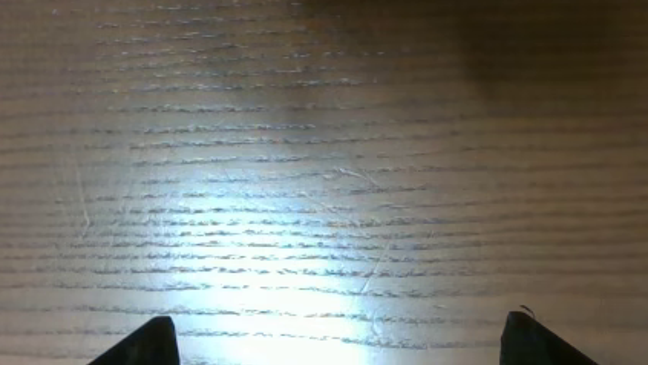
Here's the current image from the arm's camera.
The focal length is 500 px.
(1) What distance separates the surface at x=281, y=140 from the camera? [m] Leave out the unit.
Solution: 0.148
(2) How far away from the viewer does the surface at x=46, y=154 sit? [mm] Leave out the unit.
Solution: 151
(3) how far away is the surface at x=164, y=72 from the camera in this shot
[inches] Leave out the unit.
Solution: 5.6
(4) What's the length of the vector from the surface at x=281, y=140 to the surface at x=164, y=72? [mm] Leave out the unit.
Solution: 38
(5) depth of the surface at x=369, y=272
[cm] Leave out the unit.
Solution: 16.2
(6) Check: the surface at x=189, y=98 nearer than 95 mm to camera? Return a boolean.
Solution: False
